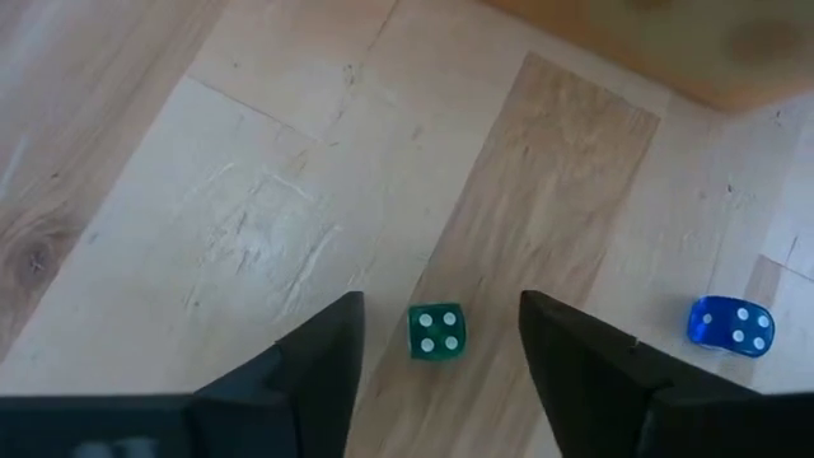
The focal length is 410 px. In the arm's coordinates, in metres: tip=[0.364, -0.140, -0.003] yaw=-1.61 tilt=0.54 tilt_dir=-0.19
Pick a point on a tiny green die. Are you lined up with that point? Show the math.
Tiny green die: at (436, 332)
Spot straight below the gripper: (447, 305)
Offset right in the image ~ -0.004 m
Offset up in the image ~ -0.007 m
Image right, in the arm's axes = (cos(yaw), sin(yaw)) = (cos(-1.61), sin(-1.61)) = (-0.039, -0.999)
Image up, in the arm's axes = (-sin(yaw), cos(yaw)) = (0.999, -0.039)
Move = offset right * image right + offset up * image up = -0.004 * (-0.039, -0.999) + (-0.007) * (0.999, -0.039) = (-0.007, 0.004) m
Target = tip + move = (0.364, -0.140) + (-0.007, 0.004) = (0.357, -0.136) m
Length of the move = sqrt((-0.007)**2 + 0.004**2) = 0.008 m
Lined up (within 0.02 m)? 0.008 < 0.02, so yes
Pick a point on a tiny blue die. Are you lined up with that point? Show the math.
Tiny blue die: at (730, 326)
Spot straight below the gripper: (447, 305)
Offset right in the image ~ 0.074 m
Offset up in the image ~ -0.006 m
Image right, in the arm's axes = (cos(yaw), sin(yaw)) = (cos(-1.61), sin(-1.61)) = (-0.039, -0.999)
Image up, in the arm's axes = (-sin(yaw), cos(yaw)) = (0.999, -0.039)
Move = offset right * image right + offset up * image up = 0.074 * (-0.039, -0.999) + (-0.006) * (0.999, -0.039) = (-0.009, -0.074) m
Target = tip + move = (0.364, -0.140) + (-0.009, -0.074) = (0.355, -0.214) m
Length of the move = sqrt((-0.009)**2 + (-0.074)**2) = 0.075 m
Lined up (within 0.02 m)? 0.075 >= 0.02, so no
